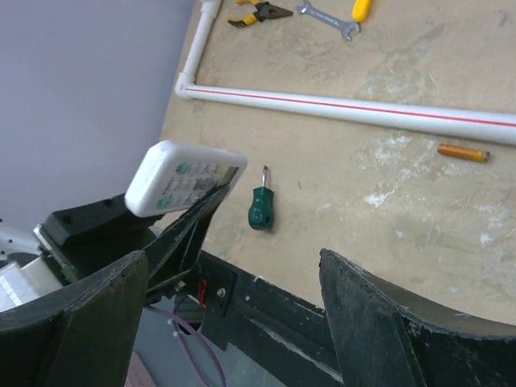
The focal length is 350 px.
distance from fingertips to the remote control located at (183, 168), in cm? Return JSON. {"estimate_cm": 7.9}
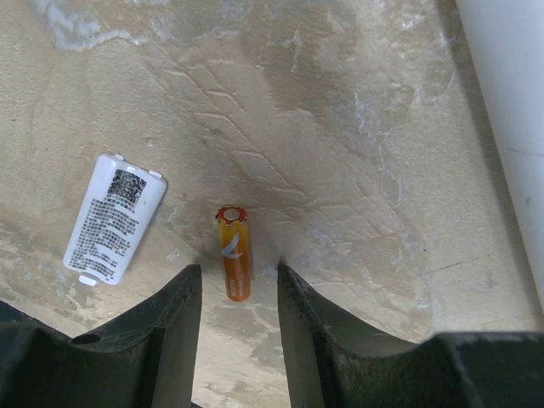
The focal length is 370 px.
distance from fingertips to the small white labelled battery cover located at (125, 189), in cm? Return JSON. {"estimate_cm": 5.5}
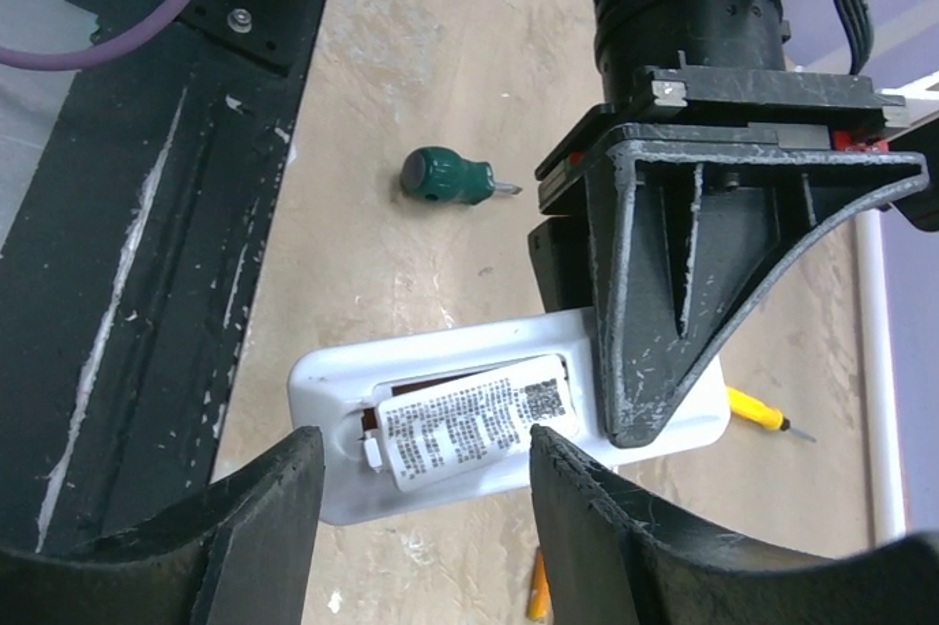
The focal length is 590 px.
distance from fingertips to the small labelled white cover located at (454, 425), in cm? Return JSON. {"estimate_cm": 1.1}
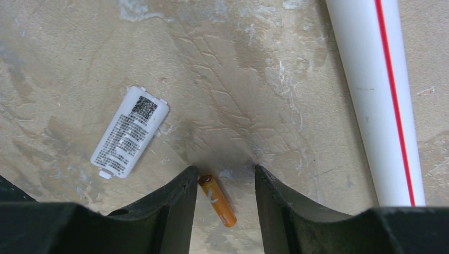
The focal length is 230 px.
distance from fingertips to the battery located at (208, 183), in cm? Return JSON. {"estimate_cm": 1.4}
